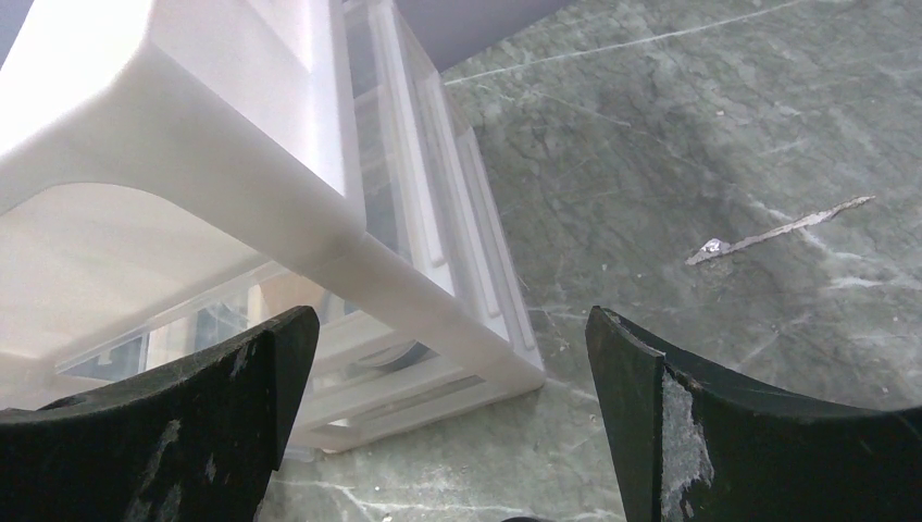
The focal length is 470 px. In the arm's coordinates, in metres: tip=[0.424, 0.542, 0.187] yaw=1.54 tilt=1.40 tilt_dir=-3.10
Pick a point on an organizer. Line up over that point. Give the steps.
Organizer: pixel (245, 178)
Going straight down, the gripper lands at: (569, 416)
Offset right in the picture: about -0.017 m
Offset up in the picture: about 0.009 m
Picture right, in the arm's axes = (cos(yaw), sin(yaw)) = (cos(1.54), sin(1.54)) = (0.031, 1.000)
Picture up, in the arm's axes = (-sin(yaw), cos(yaw)) = (-1.000, 0.031)
Move = offset right * picture right + offset up * picture up = -0.017 * (0.031, 1.000) + 0.009 * (-1.000, 0.031) = (-0.010, -0.017) m
New position = tip + move = (0.424, 0.542) + (-0.010, -0.017) = (0.414, 0.525) m
Distance to move = sqrt((-0.010)^2 + (-0.017)^2) = 0.01972 m
Lined up already (within 0.02 m)? 0.01972 < 0.02, so yes
